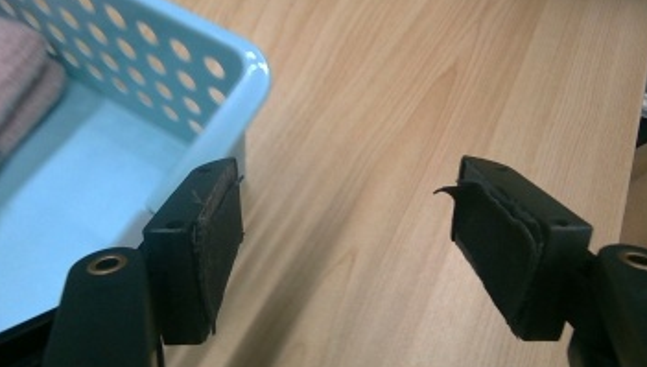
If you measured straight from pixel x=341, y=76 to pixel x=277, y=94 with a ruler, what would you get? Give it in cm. 4.2 cm
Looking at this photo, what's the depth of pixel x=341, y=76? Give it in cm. 24.4 cm
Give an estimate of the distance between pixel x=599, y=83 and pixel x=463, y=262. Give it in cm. 17.1 cm
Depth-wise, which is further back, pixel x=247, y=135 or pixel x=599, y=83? pixel x=599, y=83
